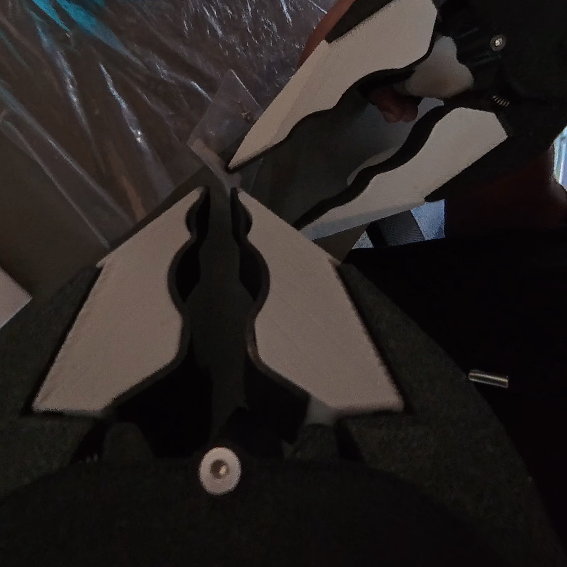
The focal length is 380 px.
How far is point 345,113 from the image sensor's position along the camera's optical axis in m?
0.245

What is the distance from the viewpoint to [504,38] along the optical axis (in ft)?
0.474

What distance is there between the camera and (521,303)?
0.242 m

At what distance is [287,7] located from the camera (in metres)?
0.204

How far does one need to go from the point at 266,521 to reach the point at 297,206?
6.48 inches

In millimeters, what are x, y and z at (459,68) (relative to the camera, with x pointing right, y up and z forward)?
(77, 97, 167)

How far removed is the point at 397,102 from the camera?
20.2 cm

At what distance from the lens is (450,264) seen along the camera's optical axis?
30.2 centimetres

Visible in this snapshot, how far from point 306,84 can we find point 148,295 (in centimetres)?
11.0

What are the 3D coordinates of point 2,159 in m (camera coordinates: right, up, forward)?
(-0.084, 0.037, 0.096)

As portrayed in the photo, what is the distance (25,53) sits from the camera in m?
0.100

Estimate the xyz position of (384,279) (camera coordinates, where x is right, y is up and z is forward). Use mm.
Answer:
(74, 8, 305)

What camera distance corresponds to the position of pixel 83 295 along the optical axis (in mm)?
81

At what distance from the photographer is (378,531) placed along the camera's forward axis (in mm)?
54
